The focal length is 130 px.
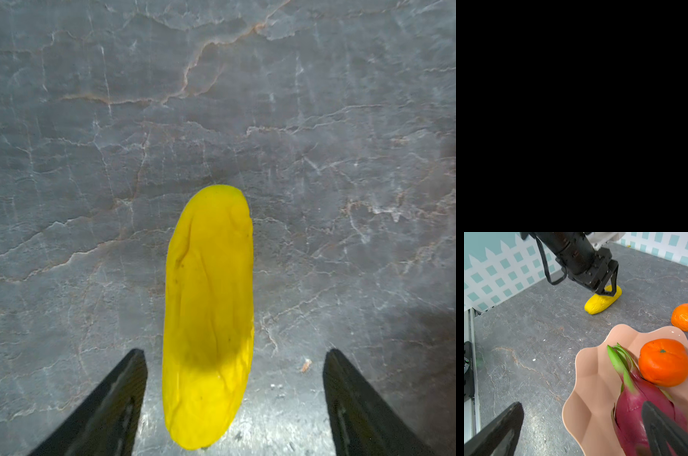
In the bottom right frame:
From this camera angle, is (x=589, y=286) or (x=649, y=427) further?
(x=589, y=286)

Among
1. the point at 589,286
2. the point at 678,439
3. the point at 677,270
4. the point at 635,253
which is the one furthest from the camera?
the point at 635,253

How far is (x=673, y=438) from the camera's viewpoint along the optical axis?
0.207 feet

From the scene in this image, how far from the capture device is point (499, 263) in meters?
0.52

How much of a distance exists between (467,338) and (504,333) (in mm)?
148

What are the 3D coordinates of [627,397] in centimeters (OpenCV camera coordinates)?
(7.0, 6.7, 16.9)

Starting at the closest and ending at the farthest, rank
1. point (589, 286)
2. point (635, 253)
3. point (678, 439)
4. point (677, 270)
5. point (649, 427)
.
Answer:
point (678, 439), point (649, 427), point (589, 286), point (677, 270), point (635, 253)

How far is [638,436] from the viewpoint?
140 mm

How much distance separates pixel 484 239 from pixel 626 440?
68.1 centimetres

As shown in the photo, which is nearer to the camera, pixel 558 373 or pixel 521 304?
pixel 558 373

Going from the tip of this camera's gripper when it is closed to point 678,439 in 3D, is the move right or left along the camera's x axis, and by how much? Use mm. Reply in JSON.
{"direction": "right", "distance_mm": 46}

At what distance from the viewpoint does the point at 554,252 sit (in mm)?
198

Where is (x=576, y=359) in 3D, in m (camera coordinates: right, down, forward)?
(0.002, 0.025, 0.233)

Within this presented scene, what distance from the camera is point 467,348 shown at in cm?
41.5

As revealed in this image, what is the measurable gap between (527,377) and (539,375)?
32 millimetres

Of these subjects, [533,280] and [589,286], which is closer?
[589,286]

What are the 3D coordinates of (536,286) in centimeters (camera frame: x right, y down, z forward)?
(-16.9, -23.1, 54.0)

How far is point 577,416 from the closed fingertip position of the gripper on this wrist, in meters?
0.12

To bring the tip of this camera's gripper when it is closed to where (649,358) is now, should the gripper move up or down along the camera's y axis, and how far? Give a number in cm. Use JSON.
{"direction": "up", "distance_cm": 2.6}

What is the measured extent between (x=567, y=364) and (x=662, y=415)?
247mm

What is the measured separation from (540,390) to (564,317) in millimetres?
210

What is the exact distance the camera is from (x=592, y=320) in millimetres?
363

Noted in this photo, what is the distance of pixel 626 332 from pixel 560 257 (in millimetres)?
174

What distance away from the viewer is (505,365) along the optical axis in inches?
14.07

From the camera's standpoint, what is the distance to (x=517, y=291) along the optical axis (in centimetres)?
61.8

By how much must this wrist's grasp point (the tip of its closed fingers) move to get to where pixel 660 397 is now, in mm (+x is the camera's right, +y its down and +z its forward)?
(105, 17, 62)

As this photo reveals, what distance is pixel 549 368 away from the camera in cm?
31.8
